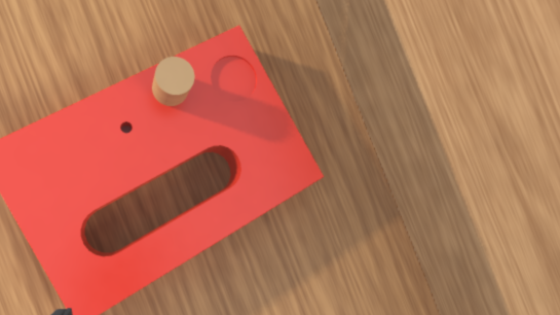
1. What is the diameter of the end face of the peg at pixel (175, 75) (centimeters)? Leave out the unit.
3
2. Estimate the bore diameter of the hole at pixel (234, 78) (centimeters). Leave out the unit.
4
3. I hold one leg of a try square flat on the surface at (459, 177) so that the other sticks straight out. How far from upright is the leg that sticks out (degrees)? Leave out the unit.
90
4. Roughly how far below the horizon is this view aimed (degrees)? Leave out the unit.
71
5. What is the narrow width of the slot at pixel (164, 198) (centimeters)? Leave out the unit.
3
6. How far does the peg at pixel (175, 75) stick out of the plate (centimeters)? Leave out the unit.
3
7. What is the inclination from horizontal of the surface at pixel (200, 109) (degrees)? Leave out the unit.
0
